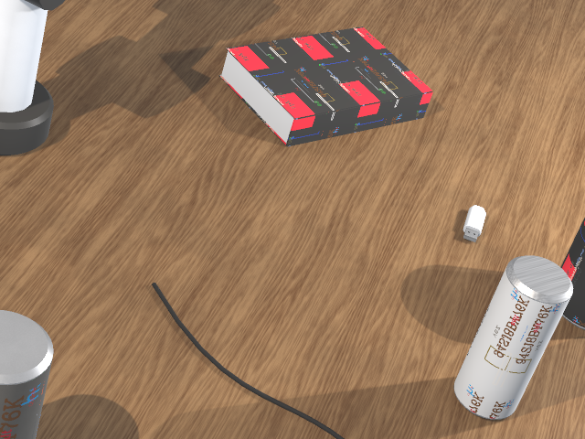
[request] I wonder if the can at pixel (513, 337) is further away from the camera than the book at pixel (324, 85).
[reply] No
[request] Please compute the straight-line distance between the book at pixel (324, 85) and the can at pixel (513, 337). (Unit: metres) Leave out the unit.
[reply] 0.41
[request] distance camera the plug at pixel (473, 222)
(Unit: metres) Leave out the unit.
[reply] 1.35
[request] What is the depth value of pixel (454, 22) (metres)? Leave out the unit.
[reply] 1.66
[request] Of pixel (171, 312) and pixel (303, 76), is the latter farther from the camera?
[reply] Yes
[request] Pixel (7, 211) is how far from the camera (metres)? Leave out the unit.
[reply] 1.21
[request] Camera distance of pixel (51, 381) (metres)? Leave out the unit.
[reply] 1.07
